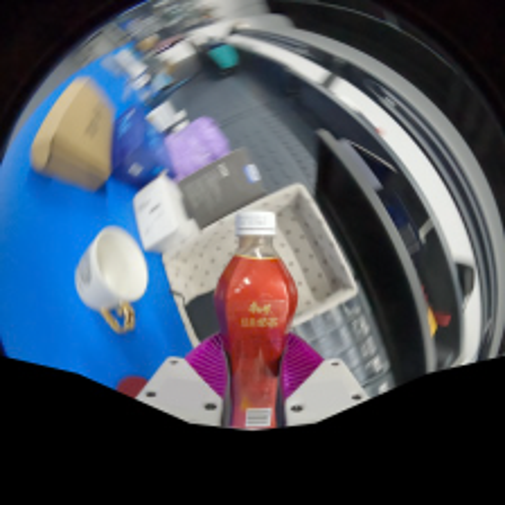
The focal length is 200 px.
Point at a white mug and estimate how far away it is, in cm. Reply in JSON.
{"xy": [111, 273], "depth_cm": 23.3}
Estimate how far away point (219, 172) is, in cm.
47.6
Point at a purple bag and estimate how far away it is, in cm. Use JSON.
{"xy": [201, 143], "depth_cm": 51.3}
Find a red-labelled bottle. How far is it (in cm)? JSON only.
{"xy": [255, 296], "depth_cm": 9.7}
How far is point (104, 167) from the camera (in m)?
0.257
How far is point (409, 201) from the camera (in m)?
0.428
